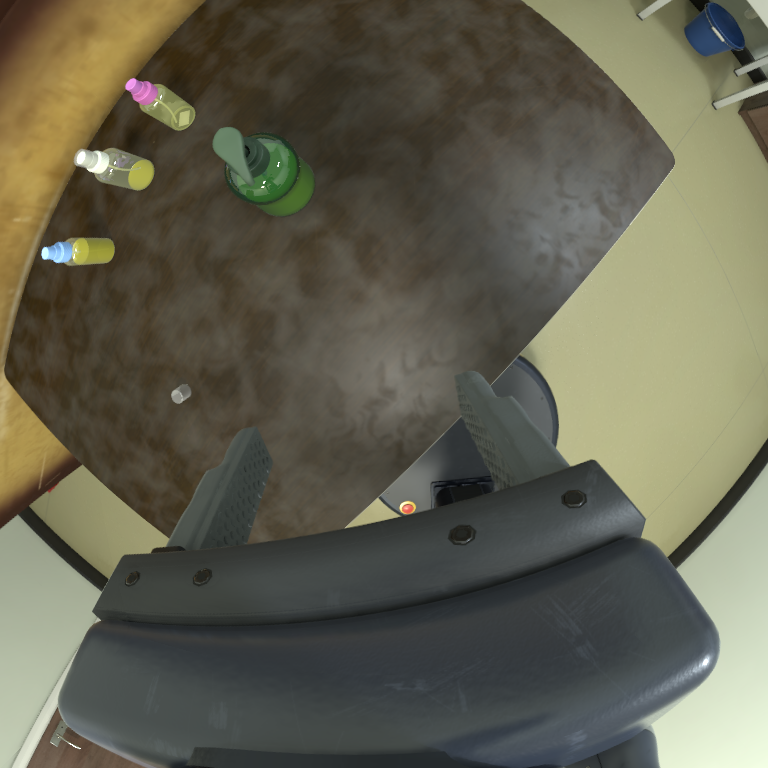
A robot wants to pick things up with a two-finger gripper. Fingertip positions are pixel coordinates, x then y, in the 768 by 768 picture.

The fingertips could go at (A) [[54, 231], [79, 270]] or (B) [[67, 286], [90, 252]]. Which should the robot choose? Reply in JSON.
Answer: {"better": "A", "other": "misses"}

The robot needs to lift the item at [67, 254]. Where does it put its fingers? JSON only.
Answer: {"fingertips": [[64, 271], [67, 232]]}

